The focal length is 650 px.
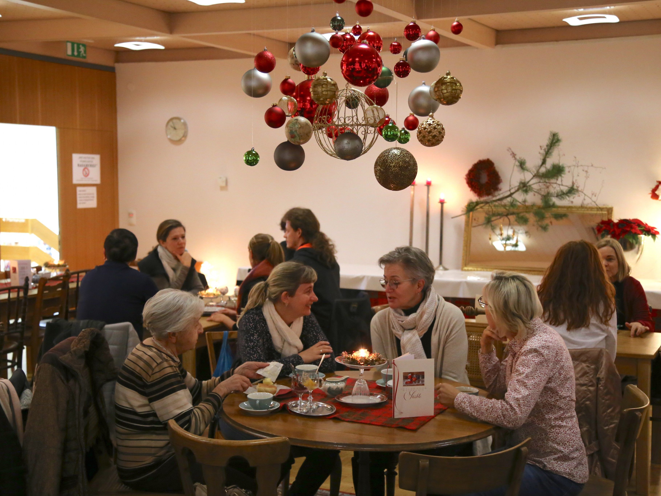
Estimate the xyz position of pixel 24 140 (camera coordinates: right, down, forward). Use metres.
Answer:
(-3.63, -1.27, 7.74)

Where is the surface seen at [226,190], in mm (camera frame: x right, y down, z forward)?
(-1288, -713, 8094)

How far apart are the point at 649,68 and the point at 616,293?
9.77 feet

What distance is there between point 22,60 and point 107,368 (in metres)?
6.24

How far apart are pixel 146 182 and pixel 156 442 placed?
21.5 feet

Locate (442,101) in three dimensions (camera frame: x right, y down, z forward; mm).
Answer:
(479, -624, 2781)

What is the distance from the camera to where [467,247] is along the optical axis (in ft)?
22.7

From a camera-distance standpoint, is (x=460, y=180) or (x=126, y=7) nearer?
(x=126, y=7)

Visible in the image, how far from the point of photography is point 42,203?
7961 millimetres

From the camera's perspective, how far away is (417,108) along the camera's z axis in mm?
3021

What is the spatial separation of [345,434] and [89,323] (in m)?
1.37

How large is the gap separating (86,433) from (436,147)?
5.36m

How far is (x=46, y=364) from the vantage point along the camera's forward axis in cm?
225

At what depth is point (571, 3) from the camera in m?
4.98

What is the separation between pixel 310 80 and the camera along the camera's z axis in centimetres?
296

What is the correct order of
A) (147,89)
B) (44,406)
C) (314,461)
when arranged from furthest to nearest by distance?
(147,89) → (314,461) → (44,406)

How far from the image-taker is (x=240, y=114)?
7.93 meters

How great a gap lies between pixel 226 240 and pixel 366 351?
547 cm

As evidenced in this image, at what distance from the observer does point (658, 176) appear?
628 cm

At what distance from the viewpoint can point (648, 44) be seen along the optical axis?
20.4ft

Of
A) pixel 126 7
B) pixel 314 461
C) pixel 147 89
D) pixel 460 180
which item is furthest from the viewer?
pixel 147 89

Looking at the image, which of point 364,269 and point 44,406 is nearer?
point 44,406

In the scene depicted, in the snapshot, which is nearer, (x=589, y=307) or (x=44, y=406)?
(x=44, y=406)
